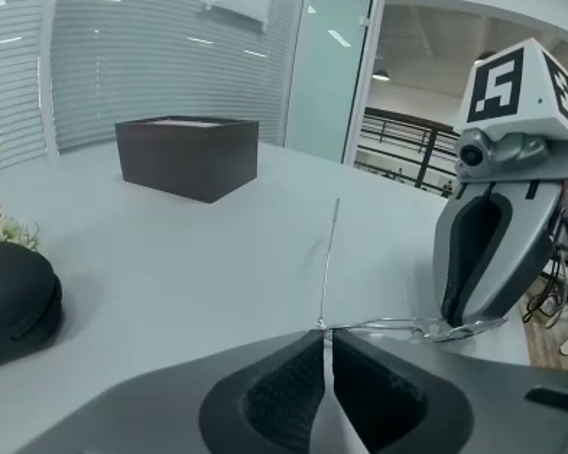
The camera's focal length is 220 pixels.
Q: the box seen at (188, 158) further from lens than pixel (333, 420)
A. No
B. Yes
A: B. Yes
Q: pixel (239, 107) further from lens than pixel (138, 114)
A. Yes
B. No
A: A. Yes
Q: pixel (424, 247) further from lens than pixel (132, 323)
A. No
B. Yes
A: B. Yes
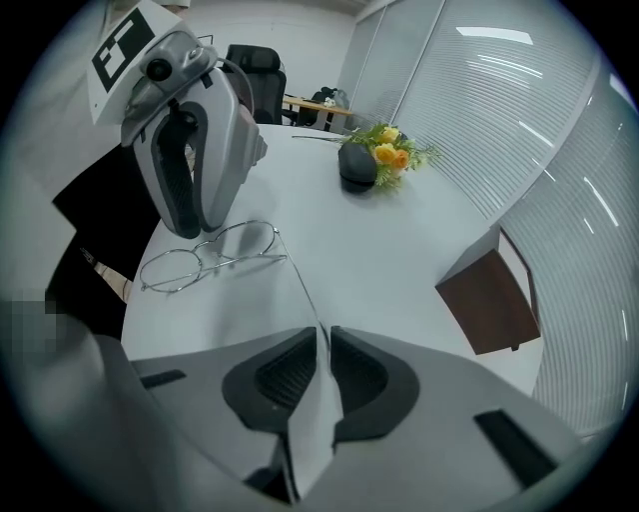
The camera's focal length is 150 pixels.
Q: pixel (363, 300) further from lens than pixel (250, 122)
A. Yes
B. No
A: A. Yes
Q: pixel (435, 132) further from lens than pixel (279, 260)
A. No
B. Yes
A: B. Yes
Q: pixel (411, 333) further from lens than pixel (379, 243)
A. No
B. Yes
A: A. No
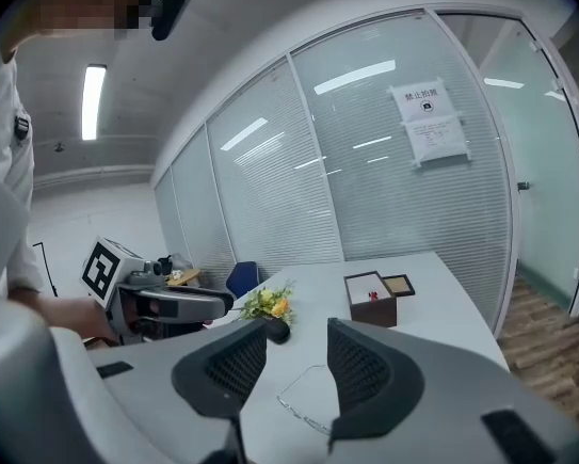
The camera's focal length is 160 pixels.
Q: pixel (404, 305) further from lens than pixel (432, 240)
A. Yes
B. No
A: B. No
Q: pixel (202, 285) further from lens than pixel (374, 227)
A. Yes
B. No
A: A. Yes
Q: pixel (330, 271) further from lens than pixel (223, 133)
A. No
B. Yes
A: A. No
